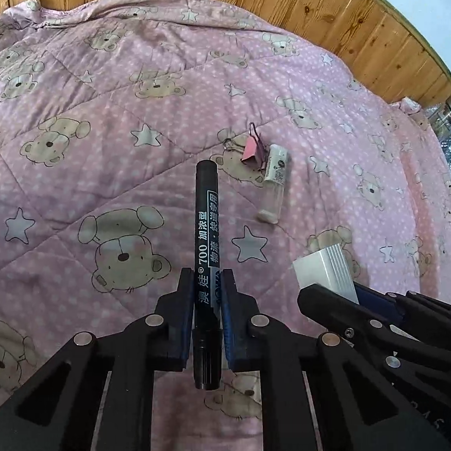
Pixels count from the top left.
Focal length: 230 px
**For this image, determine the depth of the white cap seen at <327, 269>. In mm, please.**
112 mm

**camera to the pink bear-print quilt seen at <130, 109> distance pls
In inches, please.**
7.9 in

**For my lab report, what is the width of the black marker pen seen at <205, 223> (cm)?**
1.3 cm

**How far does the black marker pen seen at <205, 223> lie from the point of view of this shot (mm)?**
129 mm

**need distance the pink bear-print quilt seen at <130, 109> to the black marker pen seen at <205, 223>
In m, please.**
0.147 m

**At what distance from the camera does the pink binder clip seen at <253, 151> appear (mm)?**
196 mm

